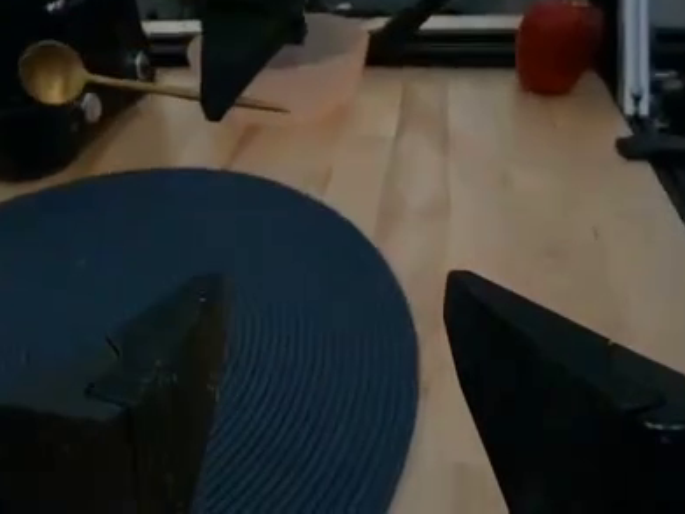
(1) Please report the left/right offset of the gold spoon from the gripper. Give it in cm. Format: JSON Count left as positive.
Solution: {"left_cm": 21.1}
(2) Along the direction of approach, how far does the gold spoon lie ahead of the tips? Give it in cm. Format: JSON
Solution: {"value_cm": 38.0}
